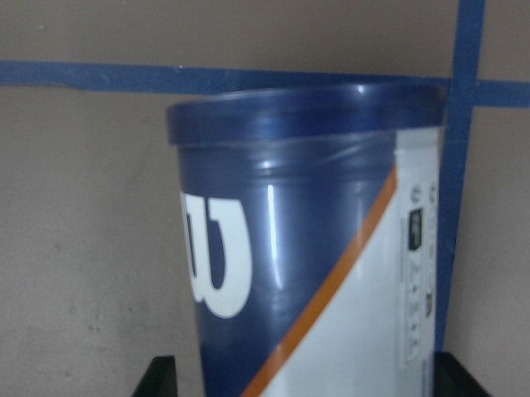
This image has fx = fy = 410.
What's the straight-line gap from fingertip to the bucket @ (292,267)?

0.081 m

